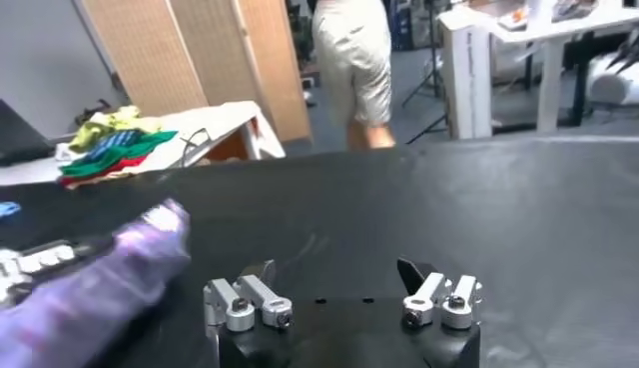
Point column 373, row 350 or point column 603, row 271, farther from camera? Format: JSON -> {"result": "point column 603, row 271"}
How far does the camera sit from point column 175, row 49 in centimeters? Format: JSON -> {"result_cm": 217.9}
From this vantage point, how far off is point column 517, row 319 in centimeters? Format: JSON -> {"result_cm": 28.0}
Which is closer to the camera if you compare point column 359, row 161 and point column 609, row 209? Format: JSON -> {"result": "point column 609, row 209"}
